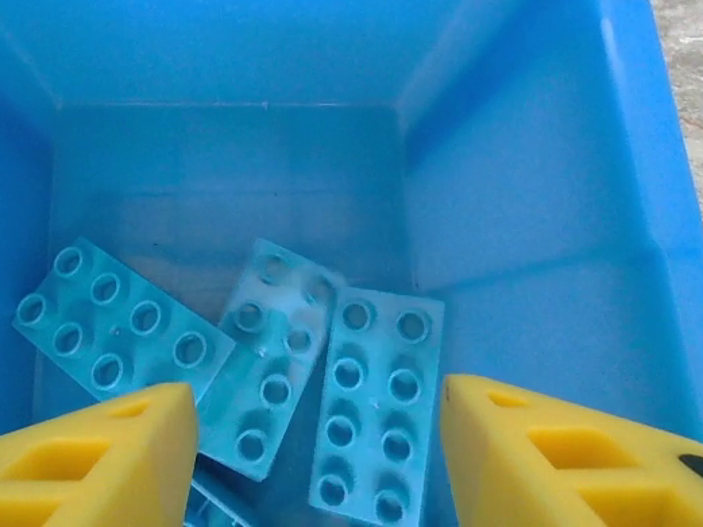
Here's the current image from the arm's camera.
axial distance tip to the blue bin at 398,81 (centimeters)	11
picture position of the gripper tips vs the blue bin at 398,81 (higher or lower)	lower
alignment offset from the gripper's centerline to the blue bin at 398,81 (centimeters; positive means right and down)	[3, -3]
